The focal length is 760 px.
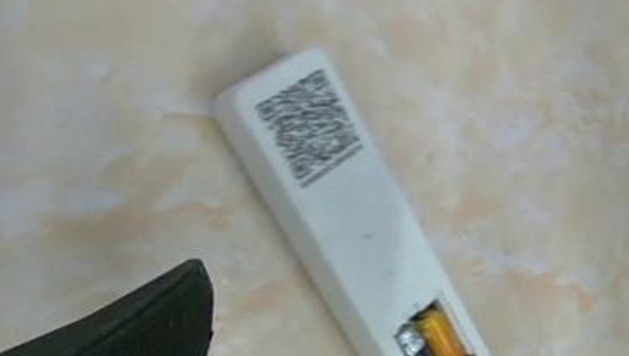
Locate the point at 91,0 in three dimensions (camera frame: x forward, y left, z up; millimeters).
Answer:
(225, 61, 50)

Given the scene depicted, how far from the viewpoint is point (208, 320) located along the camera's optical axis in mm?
144

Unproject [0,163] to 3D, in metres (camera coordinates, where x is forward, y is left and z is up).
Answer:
(0.212, 0.080, 0.004)

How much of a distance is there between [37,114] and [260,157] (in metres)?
0.060

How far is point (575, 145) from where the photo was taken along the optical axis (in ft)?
1.031

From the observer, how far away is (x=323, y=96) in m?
0.233

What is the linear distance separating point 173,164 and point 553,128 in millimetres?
161

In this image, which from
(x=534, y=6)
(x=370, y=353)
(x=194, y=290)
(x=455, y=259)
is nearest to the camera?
(x=194, y=290)

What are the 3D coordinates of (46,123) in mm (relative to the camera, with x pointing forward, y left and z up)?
(218, 71, 15)

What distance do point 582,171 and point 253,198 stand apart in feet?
0.500

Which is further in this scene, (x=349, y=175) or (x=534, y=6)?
(x=534, y=6)

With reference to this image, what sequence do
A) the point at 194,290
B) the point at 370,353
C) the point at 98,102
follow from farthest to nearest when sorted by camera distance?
the point at 370,353
the point at 98,102
the point at 194,290

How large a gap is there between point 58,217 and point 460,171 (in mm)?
141

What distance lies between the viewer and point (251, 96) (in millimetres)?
224

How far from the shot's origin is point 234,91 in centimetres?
22.4

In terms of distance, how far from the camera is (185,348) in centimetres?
13.2

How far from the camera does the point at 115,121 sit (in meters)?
0.226

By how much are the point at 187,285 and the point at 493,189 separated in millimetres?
183

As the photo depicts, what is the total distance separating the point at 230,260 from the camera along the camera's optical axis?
239 mm

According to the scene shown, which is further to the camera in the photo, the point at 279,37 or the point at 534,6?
the point at 534,6

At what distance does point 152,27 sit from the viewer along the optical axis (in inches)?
9.16

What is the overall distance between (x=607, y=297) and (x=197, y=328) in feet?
0.769

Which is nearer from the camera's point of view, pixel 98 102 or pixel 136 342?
pixel 136 342
